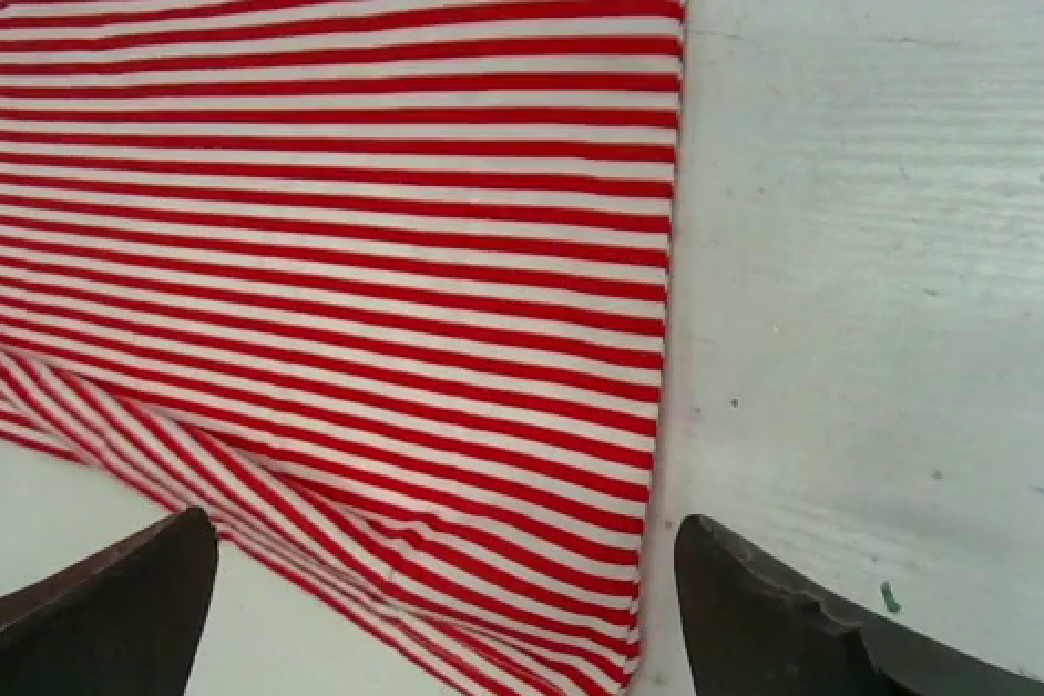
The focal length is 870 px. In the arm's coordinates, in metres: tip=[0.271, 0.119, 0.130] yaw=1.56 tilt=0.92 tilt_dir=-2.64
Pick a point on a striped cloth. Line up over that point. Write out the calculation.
Striped cloth: pixel (304, 176)
Going straight down, the gripper lands at: (683, 457)
Error right in the image ≈ -0.141 m
Error up in the image ≈ 0.090 m
Image right, in the arm's axes = (cos(yaw), sin(yaw)) = (cos(1.56), sin(1.56)) = (0.011, 1.000)
Image up, in the arm's axes = (-sin(yaw), cos(yaw)) = (-1.000, 0.011)
Move = error right × image right + error up × image up = -0.141 × (0.011, 1.000) + 0.090 × (-1.000, 0.011) = (-0.092, -0.140) m
Target = tip + move = (0.271, 0.119) + (-0.092, -0.140) = (0.179, -0.021) m
Distance to move = √((-0.092)² + (-0.140)²) = 0.168 m
Lined up already (within 0.02 m)? 0.168 ≥ 0.02, so no
